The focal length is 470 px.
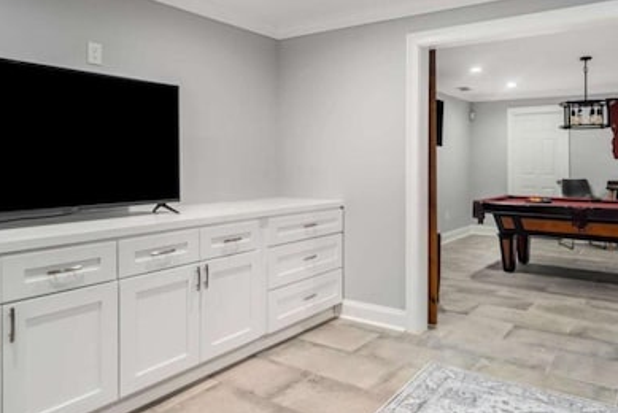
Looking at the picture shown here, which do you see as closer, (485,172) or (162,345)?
(162,345)

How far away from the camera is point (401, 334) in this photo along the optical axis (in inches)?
133

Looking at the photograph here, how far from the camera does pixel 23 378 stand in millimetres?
2043

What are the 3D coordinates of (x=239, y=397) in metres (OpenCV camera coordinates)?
(-0.35, 1.00, 2.58)

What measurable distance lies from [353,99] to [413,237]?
1.15m

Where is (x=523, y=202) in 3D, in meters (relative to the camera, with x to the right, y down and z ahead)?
(2.51, -0.05, 5.23)

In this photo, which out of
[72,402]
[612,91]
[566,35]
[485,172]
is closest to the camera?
[72,402]

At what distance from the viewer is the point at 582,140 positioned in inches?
282

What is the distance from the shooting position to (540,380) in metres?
2.60

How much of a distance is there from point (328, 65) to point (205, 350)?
7.41ft

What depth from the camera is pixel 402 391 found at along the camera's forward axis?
2529 mm

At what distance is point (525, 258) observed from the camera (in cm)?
541

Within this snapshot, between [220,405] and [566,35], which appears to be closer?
[220,405]

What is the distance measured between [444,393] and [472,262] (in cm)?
356

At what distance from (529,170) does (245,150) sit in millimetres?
5742

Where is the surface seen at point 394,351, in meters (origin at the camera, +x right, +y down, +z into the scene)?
(0.57, 0.95, 3.07)

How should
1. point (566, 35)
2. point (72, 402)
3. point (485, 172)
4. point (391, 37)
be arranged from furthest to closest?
point (485, 172) → point (566, 35) → point (391, 37) → point (72, 402)

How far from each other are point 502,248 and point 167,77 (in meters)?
4.02

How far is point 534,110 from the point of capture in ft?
24.5

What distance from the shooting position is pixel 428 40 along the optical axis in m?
3.17

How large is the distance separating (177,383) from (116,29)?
81.8 inches

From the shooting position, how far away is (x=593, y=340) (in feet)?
10.3

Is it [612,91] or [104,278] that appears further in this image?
[612,91]
